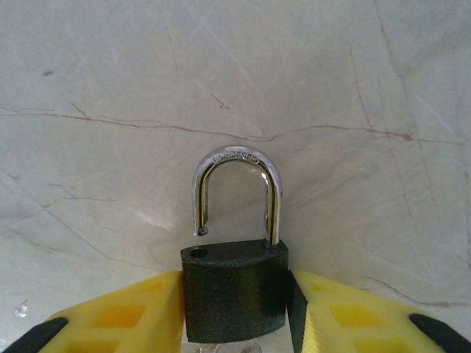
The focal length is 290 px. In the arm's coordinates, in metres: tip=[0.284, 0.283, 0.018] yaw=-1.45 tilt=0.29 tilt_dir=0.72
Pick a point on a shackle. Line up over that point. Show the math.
Shackle: pixel (249, 154)
Going straight down, the gripper lands at: (236, 286)
Gap right in the image ~ 0.004 m
Gap up in the image ~ 0.042 m
Image right, in the arm's axes = (cos(yaw), sin(yaw)) = (cos(-1.45), sin(-1.45)) = (0.121, -0.993)
Image up, in the arm's axes = (-sin(yaw), cos(yaw)) = (0.993, 0.121)
Move = gap right * image right + gap up * image up = 0.004 * (0.121, -0.993) + 0.042 * (0.993, 0.121) = (0.042, 0.001) m
New position = tip + move = (0.284, 0.283) + (0.042, 0.001) = (0.326, 0.284) m
Distance to move = sqrt(0.042**2 + 0.001**2) = 0.042 m
Lined up before the move (within 0.02 m)? 0.042 >= 0.02, so no
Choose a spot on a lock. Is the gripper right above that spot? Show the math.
Lock: pixel (236, 279)
Going straight down, the gripper lands at: (236, 286)
Gap right in the image ~ 0.002 m
Gap up in the image ~ 0.010 m
Image right, in the arm's axes = (cos(yaw), sin(yaw)) = (cos(-1.45), sin(-1.45)) = (0.121, -0.993)
Image up, in the arm's axes = (-sin(yaw), cos(yaw)) = (0.993, 0.121)
Move = gap right * image right + gap up * image up = 0.002 * (0.121, -0.993) + 0.010 * (0.993, 0.121) = (0.010, -0.001) m
New position = tip + move = (0.284, 0.283) + (0.010, -0.001) = (0.294, 0.282) m
Distance to move = sqrt(0.010**2 + (-0.001)**2) = 0.010 m
Lined up (within 0.02 m)? 0.010 < 0.02, so yes
